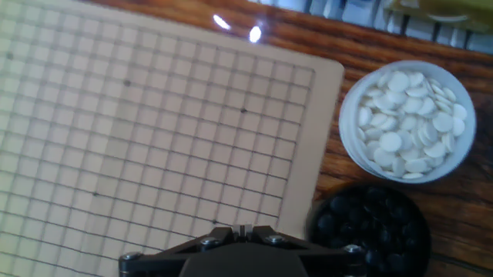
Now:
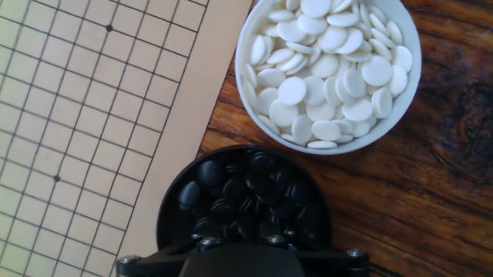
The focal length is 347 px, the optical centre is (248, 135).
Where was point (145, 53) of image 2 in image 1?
[269, 124]
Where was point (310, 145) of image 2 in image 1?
[404, 176]
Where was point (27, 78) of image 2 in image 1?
[186, 151]
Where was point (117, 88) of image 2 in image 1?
[252, 151]
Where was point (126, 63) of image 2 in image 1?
[257, 133]
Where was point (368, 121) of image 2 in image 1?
[443, 156]
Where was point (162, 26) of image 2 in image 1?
[279, 105]
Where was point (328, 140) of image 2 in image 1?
[416, 172]
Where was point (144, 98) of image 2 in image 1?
[272, 156]
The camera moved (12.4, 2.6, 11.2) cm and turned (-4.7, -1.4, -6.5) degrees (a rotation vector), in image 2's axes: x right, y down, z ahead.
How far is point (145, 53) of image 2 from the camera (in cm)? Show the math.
Same point in image 1: (269, 124)
Lens distortion: small
Corrected for the turn = (269, 124) rotated by (4.7, 1.4, 6.5) degrees = (280, 98)
Parallax in x = 280 − 145 = 135 px
Pixels from centre = 280 − 248 = 32 px
Depth = (focal length × move right − pixels from centre × move ahead) ÷ parallax = (347 × 12.4 − 32 × 11.2) ÷ 135 = (4302.8 − 358.4) ÷ 135 = 3944.4 ÷ 135 = 29.2 cm
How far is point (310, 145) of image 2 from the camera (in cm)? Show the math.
Same point in image 1: (404, 176)
Lens distortion: small
Corrected for the turn = (404, 176) rotated by (4.7, 1.4, 6.5) degrees = (409, 166)
Parallax in x = 409 − 310 = 99 px
Pixels from centre = 409 − 248 = 161 px
Depth = (focal length × move right − pixels from centre × move ahead) ÷ parallax = (347 × 12.4 − 161 × 11.2) ÷ 99 = (4302.8 − 1803.2) ÷ 99 = 2499.6 ÷ 99 = 25.2 cm
